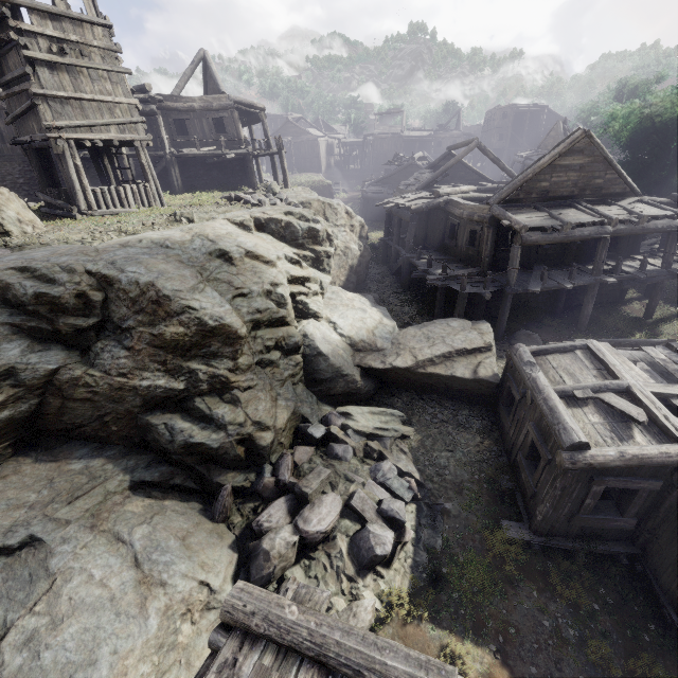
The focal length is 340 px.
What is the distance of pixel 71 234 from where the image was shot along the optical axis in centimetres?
1025

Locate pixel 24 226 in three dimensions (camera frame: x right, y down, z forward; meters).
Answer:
(-10.38, -3.73, 11.20)

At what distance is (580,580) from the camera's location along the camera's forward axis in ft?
25.5

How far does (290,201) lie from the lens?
17938 millimetres

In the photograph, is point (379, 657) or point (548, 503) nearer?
point (379, 657)

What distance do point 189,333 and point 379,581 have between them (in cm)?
729

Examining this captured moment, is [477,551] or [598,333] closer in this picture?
[477,551]

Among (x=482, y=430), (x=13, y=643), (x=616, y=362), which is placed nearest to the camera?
(x=13, y=643)

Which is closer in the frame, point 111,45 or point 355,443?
point 355,443

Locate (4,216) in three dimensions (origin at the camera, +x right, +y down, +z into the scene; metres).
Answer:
(-10.55, -3.86, 10.70)

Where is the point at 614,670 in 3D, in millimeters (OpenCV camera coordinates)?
(5218, 6260, 6410)

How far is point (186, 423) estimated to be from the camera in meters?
8.69

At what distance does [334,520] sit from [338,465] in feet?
5.57

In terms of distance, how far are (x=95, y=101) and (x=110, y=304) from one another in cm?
1029

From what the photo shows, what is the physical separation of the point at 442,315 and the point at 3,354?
16.8 metres

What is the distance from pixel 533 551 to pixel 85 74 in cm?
2132

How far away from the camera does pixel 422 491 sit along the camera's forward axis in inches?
383

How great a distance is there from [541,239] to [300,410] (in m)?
12.9

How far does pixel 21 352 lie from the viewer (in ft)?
24.0

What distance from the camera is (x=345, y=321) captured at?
14.3 metres

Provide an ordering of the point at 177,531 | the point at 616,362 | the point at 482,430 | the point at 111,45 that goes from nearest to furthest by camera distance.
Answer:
the point at 177,531 → the point at 616,362 → the point at 482,430 → the point at 111,45

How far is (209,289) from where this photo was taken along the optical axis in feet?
30.6

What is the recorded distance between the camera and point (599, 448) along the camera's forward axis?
24.3 ft
